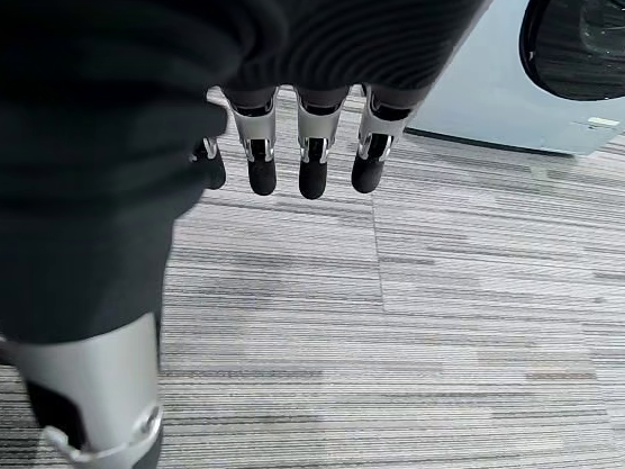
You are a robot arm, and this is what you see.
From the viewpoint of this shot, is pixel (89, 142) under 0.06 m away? No.
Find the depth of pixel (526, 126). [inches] 32.3 in.
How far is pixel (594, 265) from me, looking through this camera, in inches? 34.7 in.
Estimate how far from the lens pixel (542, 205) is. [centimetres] 92.1 cm.
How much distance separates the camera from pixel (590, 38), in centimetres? 64.0 cm.
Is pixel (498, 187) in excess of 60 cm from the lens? Yes.
